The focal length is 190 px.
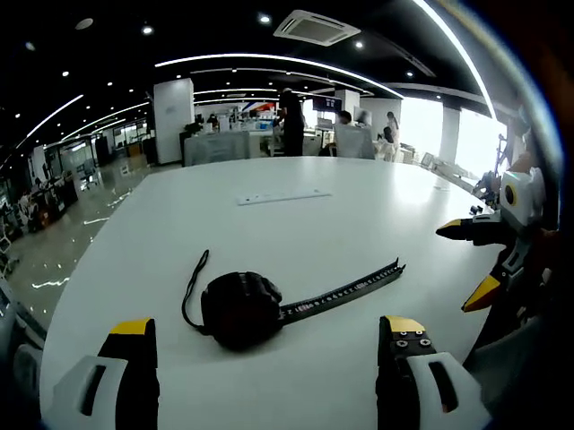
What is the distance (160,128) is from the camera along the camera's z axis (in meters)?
4.124

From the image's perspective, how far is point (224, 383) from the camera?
14.7 cm

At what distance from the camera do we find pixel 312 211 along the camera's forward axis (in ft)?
1.585

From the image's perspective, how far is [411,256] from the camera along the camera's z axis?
330mm

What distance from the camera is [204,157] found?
113.2 cm

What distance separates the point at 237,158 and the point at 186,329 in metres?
1.151

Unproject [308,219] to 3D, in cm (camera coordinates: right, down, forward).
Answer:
(7.1, -1.6, 44.8)

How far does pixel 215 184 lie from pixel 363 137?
4.737 feet

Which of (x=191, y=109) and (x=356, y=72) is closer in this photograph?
(x=356, y=72)

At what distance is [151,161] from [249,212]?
605.8cm

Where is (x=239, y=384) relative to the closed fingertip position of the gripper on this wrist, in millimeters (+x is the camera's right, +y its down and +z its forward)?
(-45, 111, 33)

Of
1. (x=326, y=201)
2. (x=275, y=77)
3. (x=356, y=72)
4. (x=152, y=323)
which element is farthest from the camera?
(x=275, y=77)

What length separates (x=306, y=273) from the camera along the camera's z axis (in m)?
0.300

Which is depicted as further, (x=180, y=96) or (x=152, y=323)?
(x=180, y=96)

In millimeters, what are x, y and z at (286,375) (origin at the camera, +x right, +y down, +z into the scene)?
(9, 163, 161)

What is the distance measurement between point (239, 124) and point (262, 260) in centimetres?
634.3

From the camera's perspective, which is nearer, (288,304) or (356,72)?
(288,304)

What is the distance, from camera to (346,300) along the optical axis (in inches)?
9.86

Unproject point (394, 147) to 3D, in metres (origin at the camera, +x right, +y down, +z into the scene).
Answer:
(2.658, -1.823, 3.495)

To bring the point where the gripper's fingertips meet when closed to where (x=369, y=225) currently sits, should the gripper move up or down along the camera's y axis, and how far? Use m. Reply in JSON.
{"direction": "up", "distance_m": 0.062}

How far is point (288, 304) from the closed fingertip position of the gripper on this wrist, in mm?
142

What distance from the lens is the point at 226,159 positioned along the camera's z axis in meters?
1.167

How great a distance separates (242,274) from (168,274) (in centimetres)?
18.3

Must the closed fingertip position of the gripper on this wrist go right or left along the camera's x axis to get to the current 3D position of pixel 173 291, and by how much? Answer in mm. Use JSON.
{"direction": "left", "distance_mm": 166}

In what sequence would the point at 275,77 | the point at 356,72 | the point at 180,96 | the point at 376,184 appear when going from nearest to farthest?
the point at 376,184 → the point at 356,72 → the point at 180,96 → the point at 275,77

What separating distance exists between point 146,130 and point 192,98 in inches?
73.97

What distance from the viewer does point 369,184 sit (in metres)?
0.720
